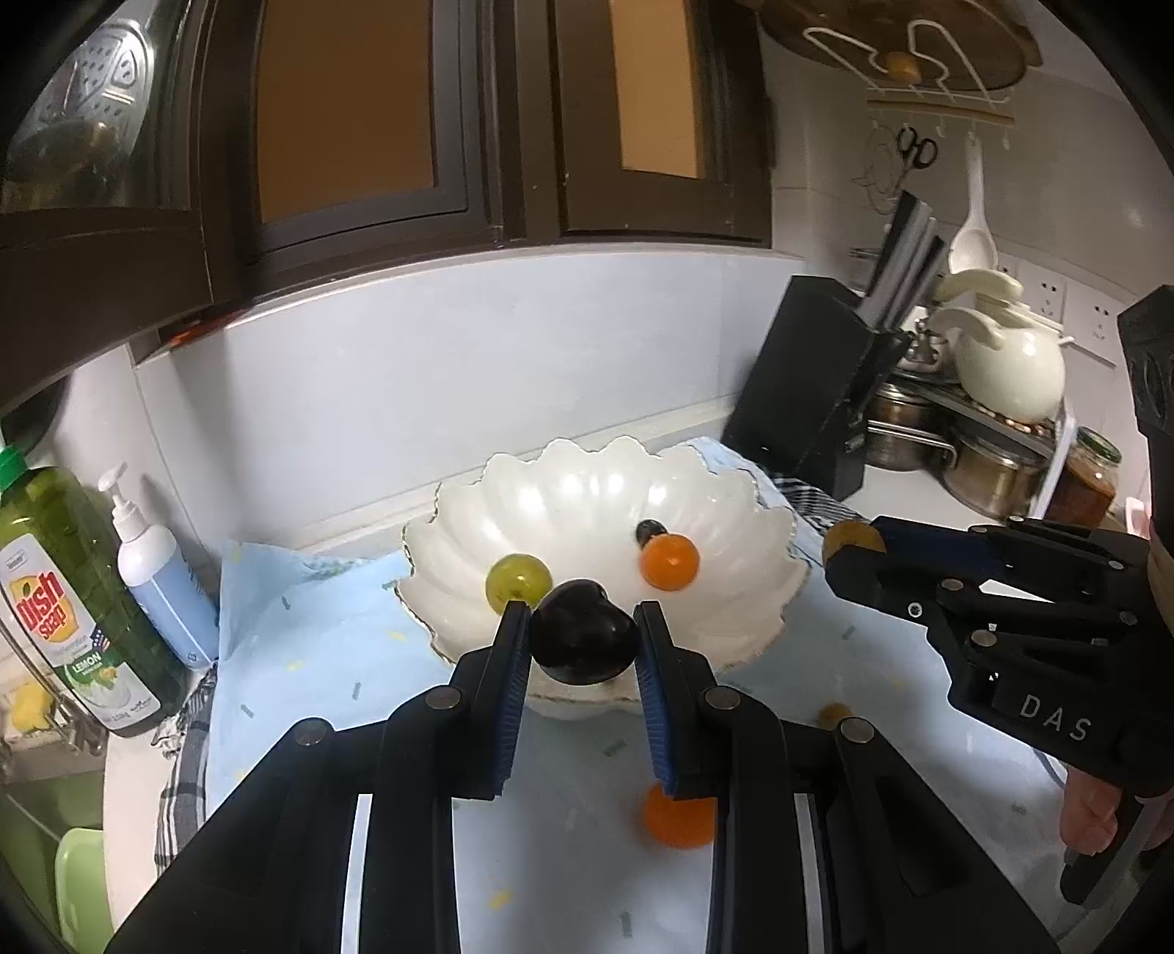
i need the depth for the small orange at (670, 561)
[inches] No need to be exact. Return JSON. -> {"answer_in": 13}
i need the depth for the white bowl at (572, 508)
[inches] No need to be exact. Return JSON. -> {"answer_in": 16}
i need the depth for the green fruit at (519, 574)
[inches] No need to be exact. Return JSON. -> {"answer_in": 12}
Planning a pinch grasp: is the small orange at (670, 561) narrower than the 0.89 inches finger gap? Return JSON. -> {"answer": false}
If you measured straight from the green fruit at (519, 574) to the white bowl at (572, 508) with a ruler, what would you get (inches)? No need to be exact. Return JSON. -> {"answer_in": 5}
